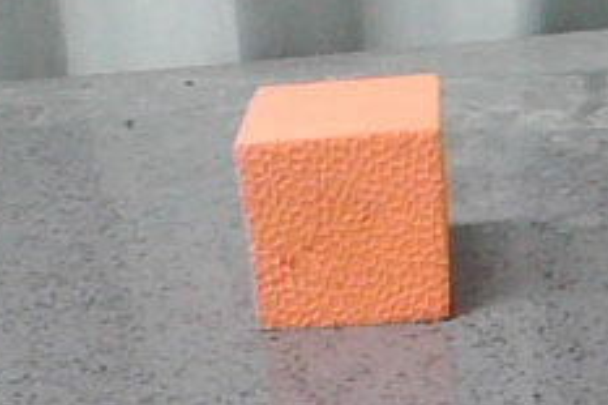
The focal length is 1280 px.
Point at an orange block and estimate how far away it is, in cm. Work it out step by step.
Pixel: (340, 155)
Edges: (247, 209), (447, 196)
Size in pixels = √((447 - 247)² + (209 - 196)²) = 200 px
Physical size ≈ 5.8 cm
Distance from the camera = focal length · physical size / size in pixels = 1280 · 5.8 / 200 = 37.1 cm
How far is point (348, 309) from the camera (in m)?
0.387
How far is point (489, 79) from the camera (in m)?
0.640
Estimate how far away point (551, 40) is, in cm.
70.3
